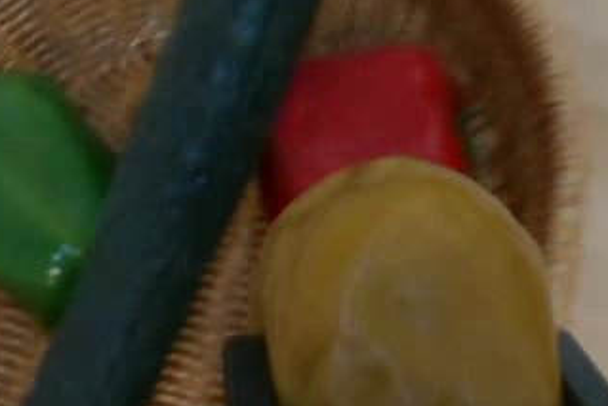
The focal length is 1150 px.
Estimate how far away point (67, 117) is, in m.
0.42
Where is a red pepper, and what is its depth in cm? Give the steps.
Location: (359, 107)
Opposite edges: (270, 143), (454, 98)
Apparent size = sqrt((454 - 270)**2 + (143 - 98)**2) = 189 px
Real size ~ 5.7 cm
Distance from the camera = focal length * real size / apparent size = 1150 * 5.7 / 189 = 34.7 cm
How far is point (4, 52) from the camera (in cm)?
45.3
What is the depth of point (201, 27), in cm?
34.3
